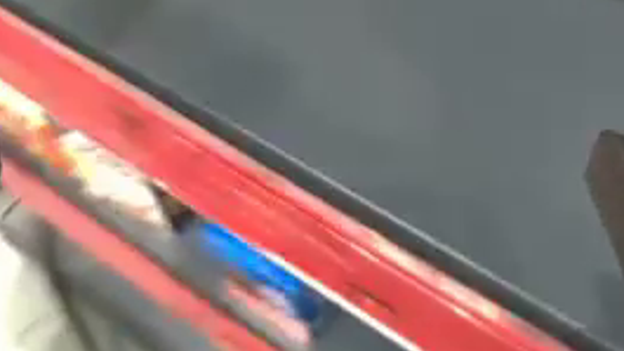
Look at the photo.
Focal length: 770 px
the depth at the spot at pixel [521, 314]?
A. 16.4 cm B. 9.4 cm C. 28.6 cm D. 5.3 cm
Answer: C
